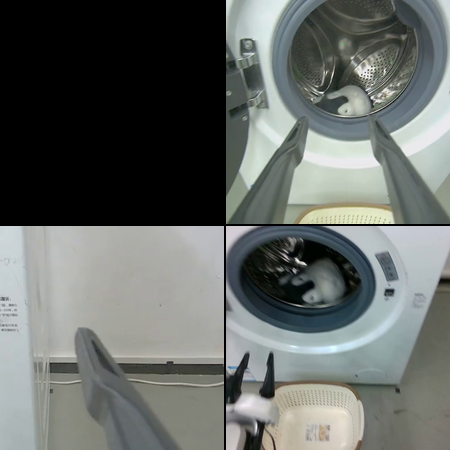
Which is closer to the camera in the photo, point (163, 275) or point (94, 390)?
point (94, 390)

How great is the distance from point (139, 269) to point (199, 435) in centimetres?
47.0

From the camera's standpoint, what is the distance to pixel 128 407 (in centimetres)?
8.4

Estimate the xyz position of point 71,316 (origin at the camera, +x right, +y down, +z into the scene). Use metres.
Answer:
(-0.124, -0.068, 0.915)

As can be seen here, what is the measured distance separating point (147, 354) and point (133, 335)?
84 mm

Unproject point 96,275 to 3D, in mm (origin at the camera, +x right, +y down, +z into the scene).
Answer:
(-43, -188, 866)

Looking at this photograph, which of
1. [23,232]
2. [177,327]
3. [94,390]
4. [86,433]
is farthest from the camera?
[177,327]

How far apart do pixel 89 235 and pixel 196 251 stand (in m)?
0.30

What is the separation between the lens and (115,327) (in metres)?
0.95

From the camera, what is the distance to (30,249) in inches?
12.03

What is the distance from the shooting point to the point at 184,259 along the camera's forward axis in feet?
2.91

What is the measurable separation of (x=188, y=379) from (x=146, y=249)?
44.3 cm

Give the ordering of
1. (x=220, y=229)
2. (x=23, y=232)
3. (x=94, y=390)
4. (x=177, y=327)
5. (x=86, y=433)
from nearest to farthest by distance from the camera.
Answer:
1. (x=94, y=390)
2. (x=23, y=232)
3. (x=86, y=433)
4. (x=220, y=229)
5. (x=177, y=327)

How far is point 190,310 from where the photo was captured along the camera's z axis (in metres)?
0.96

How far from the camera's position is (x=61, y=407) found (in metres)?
0.87

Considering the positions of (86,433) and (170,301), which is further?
(170,301)

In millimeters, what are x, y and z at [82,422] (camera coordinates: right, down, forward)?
(-81, 238, 820)

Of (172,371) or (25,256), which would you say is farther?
(172,371)

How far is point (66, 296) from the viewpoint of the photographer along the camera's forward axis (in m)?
0.88

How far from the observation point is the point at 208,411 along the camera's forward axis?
923mm

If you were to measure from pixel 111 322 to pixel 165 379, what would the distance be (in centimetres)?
25.4

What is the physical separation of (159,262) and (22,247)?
0.65 m

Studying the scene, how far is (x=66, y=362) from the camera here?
0.99 metres
